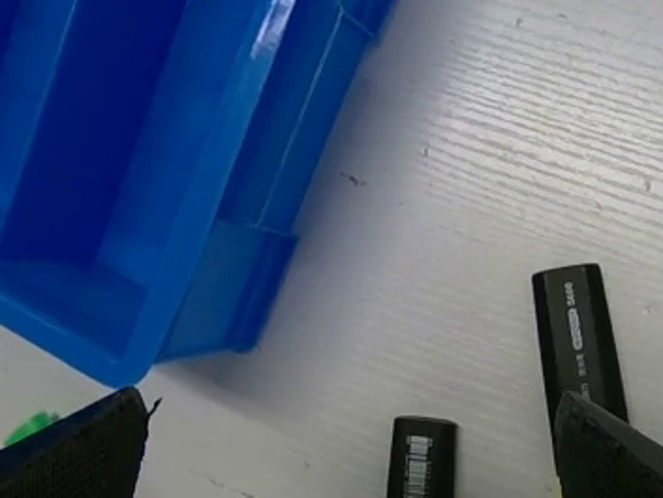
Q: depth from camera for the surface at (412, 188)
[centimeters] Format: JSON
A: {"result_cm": 28.4}
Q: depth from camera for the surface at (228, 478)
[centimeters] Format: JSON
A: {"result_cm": 30.7}
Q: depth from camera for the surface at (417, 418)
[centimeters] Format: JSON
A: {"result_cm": 27.1}
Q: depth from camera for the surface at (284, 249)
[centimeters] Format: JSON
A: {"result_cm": 29.3}
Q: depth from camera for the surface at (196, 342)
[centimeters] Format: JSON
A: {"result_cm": 26.0}
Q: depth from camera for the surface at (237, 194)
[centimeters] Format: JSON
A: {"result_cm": 23.1}
